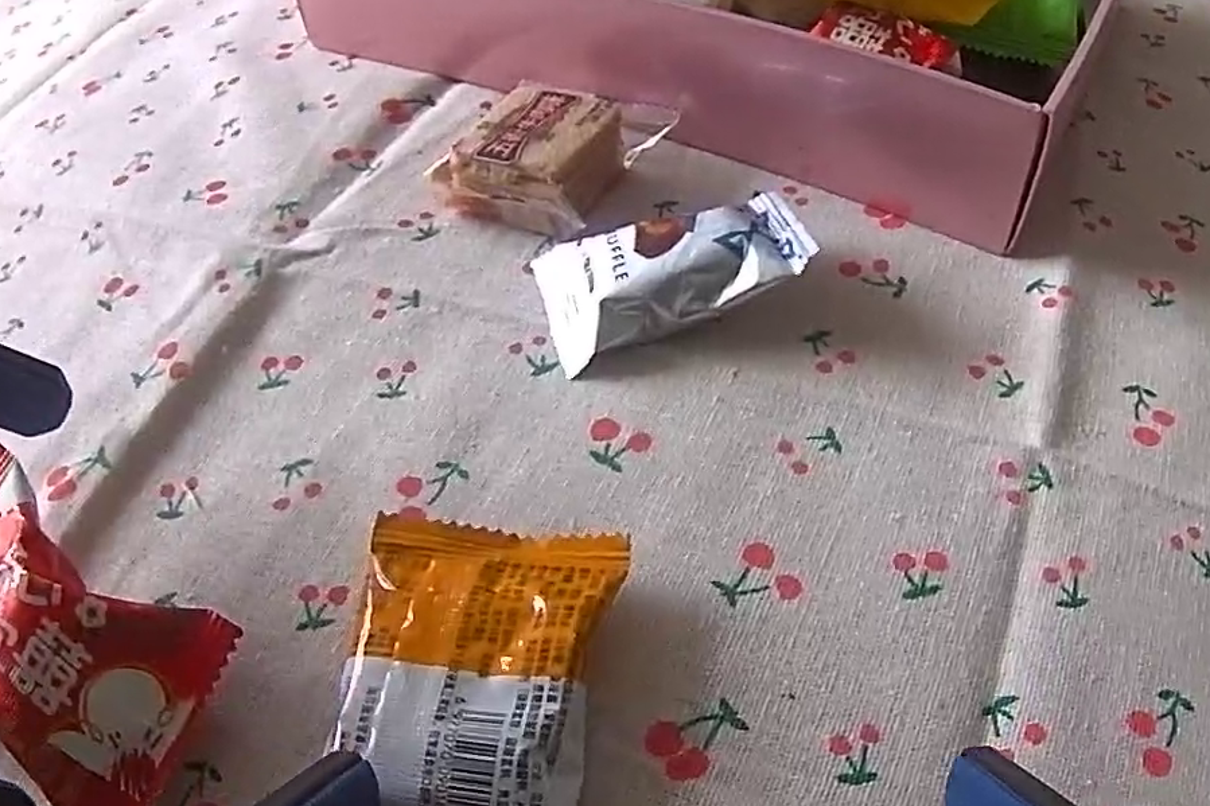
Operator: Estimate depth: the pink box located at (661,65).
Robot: 25.2 centimetres.
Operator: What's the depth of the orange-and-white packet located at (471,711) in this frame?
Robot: 16.1 centimetres.
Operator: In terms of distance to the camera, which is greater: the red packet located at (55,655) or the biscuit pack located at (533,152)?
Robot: The biscuit pack.
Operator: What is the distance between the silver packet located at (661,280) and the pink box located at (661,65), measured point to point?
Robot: 7.9 centimetres.
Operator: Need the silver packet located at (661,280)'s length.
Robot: 6.2 centimetres.
